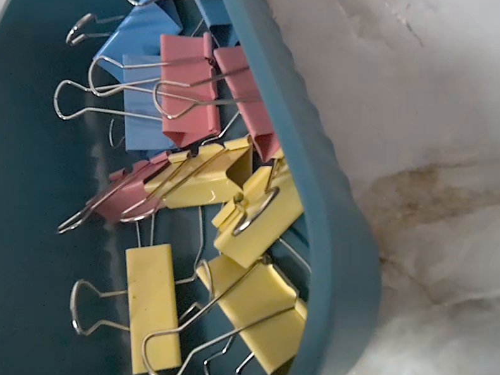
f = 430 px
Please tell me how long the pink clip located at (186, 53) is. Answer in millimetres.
47mm.
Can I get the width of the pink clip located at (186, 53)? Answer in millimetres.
27mm.
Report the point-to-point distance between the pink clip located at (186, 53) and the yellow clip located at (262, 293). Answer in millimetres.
110mm.
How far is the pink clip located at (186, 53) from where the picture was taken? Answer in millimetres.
199mm.
